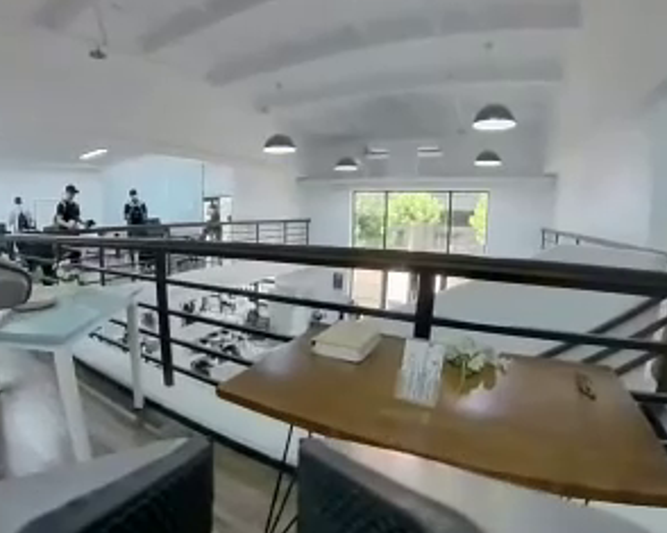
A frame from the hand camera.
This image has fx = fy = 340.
<question>distance the surface at [459, 73] and the card stand at [420, 370]
Roughly is fine.</question>
<answer>5.8 metres</answer>
<question>How much distance separates the camera from the card stand at [420, 370]? Roughly is fine.</question>
<answer>0.8 metres</answer>
<question>Camera distance of the surface at [420, 17]? Roughly is fine.</question>
<answer>3.9 metres</answer>
<question>What depth does the camera see the surface at [409, 5] at? Roughly is fine.</question>
<answer>3.7 metres</answer>
<question>Is it the surface at [352, 334] or the surface at [459, 73] that's farther from the camera?</question>
<answer>the surface at [459, 73]</answer>
<question>I need the actual distance from the surface at [187, 87] to the surface at [409, 5], not the on-screen one. Roughly is fine.</question>
<answer>3.7 metres</answer>
<question>how far is it the surface at [282, 60] to the surface at [352, 334]
Roughly is fine.</question>
<answer>5.0 metres</answer>
